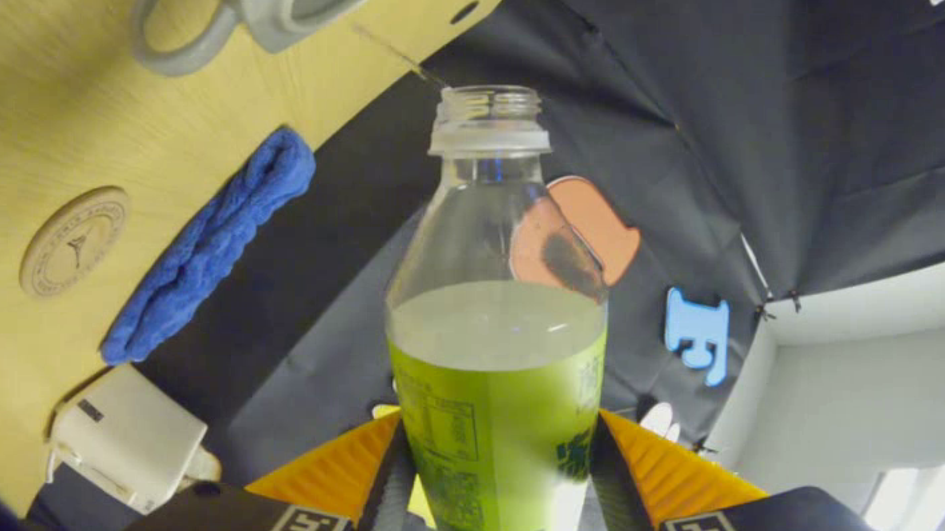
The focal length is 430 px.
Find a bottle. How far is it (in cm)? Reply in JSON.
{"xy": [499, 294], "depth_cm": 9.5}
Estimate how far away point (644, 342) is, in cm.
103.2
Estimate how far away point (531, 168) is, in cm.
10.8
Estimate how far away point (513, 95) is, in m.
0.103
